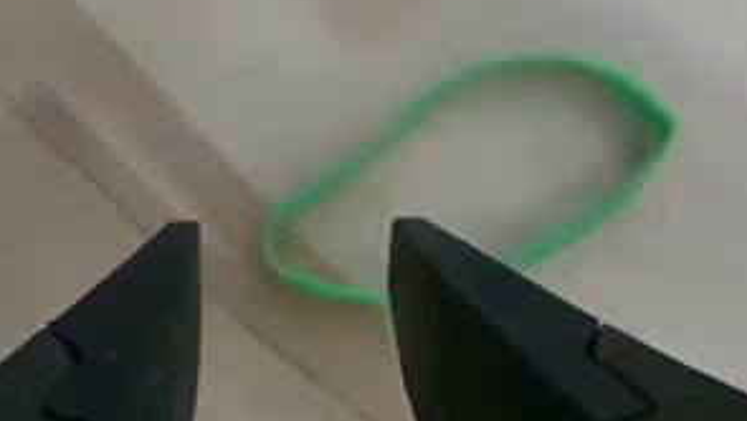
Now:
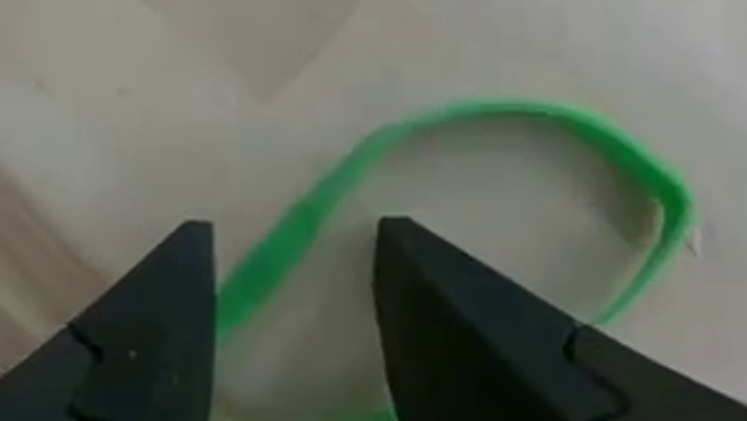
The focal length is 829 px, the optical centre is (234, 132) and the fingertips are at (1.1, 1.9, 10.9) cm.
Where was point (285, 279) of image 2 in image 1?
[361, 180]
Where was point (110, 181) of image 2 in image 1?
[246, 109]
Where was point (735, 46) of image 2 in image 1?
[708, 17]
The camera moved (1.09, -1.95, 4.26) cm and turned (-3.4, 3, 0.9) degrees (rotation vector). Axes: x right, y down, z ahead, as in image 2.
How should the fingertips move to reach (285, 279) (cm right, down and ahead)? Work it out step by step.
Same point in image 1: (361, 180)
Lens distortion: small
Corrected for the turn = (361, 180) rotated by (3.4, -3, -0.9) degrees = (317, 129)
Disparity in y = 129 − 279 = -150 px
Pixels from centre = 129 − 132 = -3 px
Depth = (focal length × move down − pixels from centre × move ahead) / disparity = (829 × (-1.95) − (-3) × 4.26) / (-150) = (-1616.55 − (-12.78)) / (-150) = -1603.77 / (-150) = 10.7 cm
Right of the camera = (x − centre x) × depth / focal length = (285 − 234) × 10.7 / 829 = 0.7 cm
Down from the camera = (y − centre y) × depth / focal length = (279 − 132) × 10.7 / 829 = 1.9 cm
Offset = (right, down, depth) − fingertips = (0.7, 1.9, 10.7) − (1.1, 1.9, 10.9) = (-0.4, 0.0, -0.2) cm
Between the fingers? yes
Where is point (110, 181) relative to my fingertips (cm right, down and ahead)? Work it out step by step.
Same point in image 1: (246, 109)
Lens distortion: small
Corrected for the turn = (246, 109) rotated by (3.4, -3, -0.9) degrees = (202, 60)
Disparity in y = 60 − 181 = -121 px
Pixels from centre = 60 − 132 = -72 px
Depth = (focal length × move down − pixels from centre × move ahead) / disparity = (829 × (-1.95) − (-72) × 4.26) / (-121) = (-1616.55 − (-306.72)) / (-121) = -1309.83 / (-121) = 10.8 cm
Right of the camera = (x − centre x) × depth / focal length = (110 − 234) × 10.8 / 829 = -1.6 cm
Down from the camera = (y − centre y) × depth / focal length = (181 − 132) × 10.8 / 829 = 0.6 cm
Offset = (right, down, depth) − fingertips = (-1.6, 0.6, 10.8) − (1.1, 1.9, 10.9) = (-2.7, -1.3, -0.1) cm
Between the fingers? maybe
